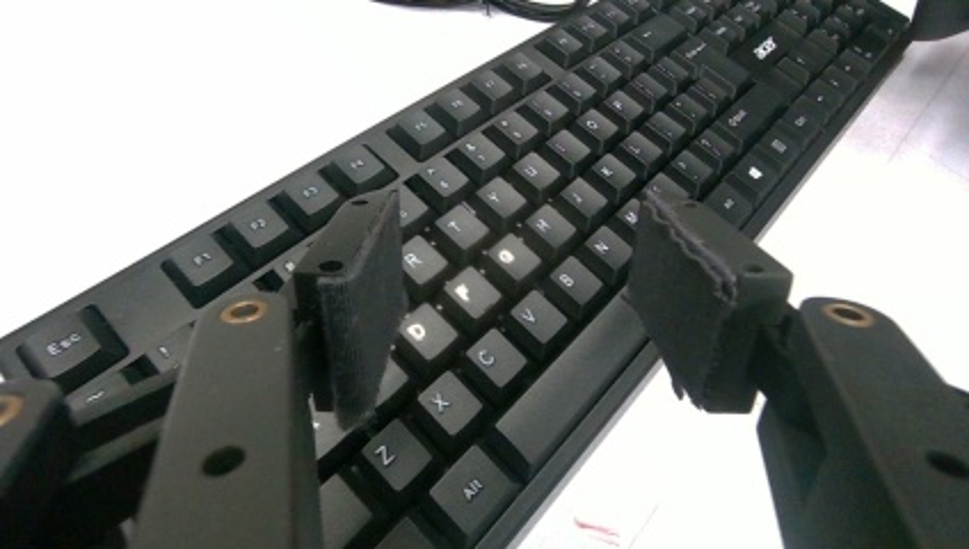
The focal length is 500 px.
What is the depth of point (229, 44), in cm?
22.0
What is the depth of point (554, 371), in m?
0.14
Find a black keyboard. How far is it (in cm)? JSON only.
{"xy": [684, 97], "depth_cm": 21.2}
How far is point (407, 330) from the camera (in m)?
0.14
